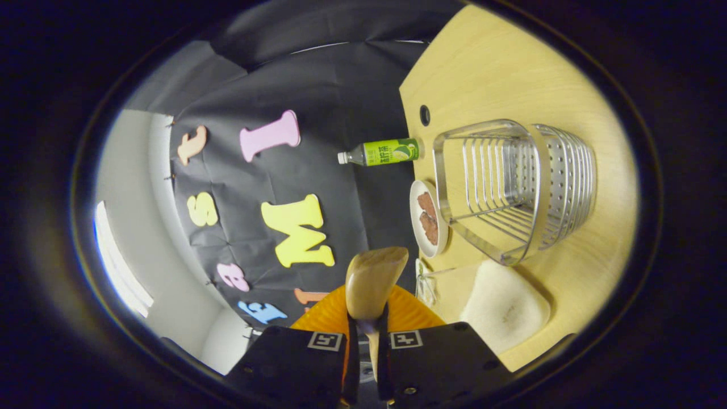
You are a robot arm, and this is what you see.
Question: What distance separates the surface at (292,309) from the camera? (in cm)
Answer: 88.8

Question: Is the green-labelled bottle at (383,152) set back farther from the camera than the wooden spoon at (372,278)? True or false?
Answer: True.

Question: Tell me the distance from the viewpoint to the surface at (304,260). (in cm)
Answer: 80.5

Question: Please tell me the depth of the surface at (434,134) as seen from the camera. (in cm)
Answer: 34.9

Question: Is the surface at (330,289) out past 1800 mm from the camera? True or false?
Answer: False.

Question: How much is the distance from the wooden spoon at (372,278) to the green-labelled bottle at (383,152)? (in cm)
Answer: 39.4

